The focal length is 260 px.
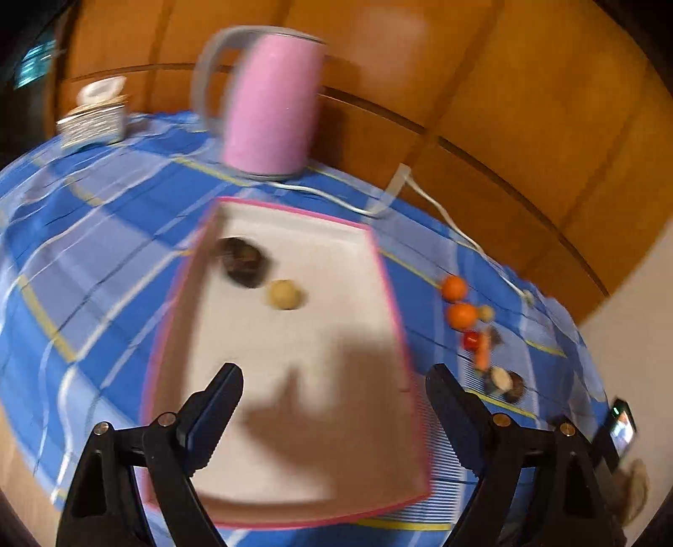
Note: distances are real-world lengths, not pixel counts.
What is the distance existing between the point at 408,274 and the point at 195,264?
265 mm

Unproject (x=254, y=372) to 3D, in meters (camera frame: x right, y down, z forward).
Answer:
(-0.061, 0.060, 0.183)

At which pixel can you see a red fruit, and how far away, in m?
(472, 340), 0.288 m

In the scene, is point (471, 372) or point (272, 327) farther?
point (471, 372)

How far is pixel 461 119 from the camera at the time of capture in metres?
0.366

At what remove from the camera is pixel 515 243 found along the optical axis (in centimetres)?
49.8

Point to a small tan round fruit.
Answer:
(285, 295)

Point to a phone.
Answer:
[623,429]

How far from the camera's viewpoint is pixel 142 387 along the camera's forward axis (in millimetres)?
139

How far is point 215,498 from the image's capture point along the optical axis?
0.113 m

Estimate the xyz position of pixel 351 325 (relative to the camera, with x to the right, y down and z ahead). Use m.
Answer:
(0.016, 0.031, 0.246)

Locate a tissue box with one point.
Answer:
[94,113]

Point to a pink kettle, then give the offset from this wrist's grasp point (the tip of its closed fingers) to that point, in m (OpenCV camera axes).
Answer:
(273, 104), offset (-0.082, -0.289, 0.143)

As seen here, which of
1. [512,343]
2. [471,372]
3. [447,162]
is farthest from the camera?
[447,162]

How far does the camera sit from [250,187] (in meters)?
0.335

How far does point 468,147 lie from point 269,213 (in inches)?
16.08

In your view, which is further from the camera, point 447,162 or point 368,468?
point 447,162

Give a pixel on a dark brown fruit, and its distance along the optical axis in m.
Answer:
(245, 263), 0.216 m

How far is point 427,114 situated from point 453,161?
111 mm

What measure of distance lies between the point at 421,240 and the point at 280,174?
10.20 inches

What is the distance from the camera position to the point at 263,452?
14.7cm

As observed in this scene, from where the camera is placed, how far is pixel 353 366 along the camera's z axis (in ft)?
0.712

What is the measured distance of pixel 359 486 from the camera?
15.1cm
